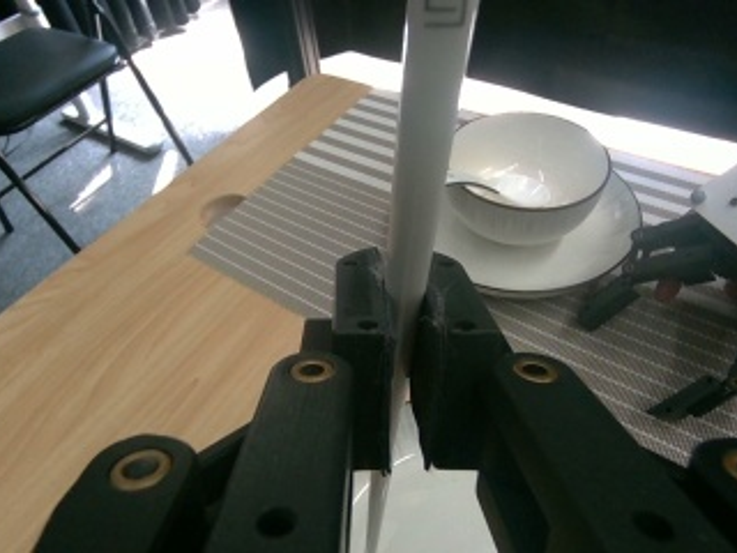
Check whether the white utensil handle at pixel (424, 148) lies at a greater depth than pixel (692, 47). Write 1 for yes and 0 for no. -> 0
Check whether pixel (726, 72) lies at a greater depth than pixel (567, 314). Write 1 for yes and 0 for no. -> 1
Check whether pixel (261, 97) lies at a greater depth than pixel (484, 167). Write 1 for yes and 0 for no. -> 1
I need to know: is pixel (47, 381) over 74 centimetres from the camera? Write 1 for yes and 0 for no. -> 0
How far from the camera would you say pixel (616, 229) is, in cm? Round it. Don't use digits. -> Thirty-eight centimetres
Next, the distance between the white utensil handle at pixel (424, 148) and pixel (726, 72). (in cm) Round it. Don't use digits. -> One hundred thirty-four centimetres
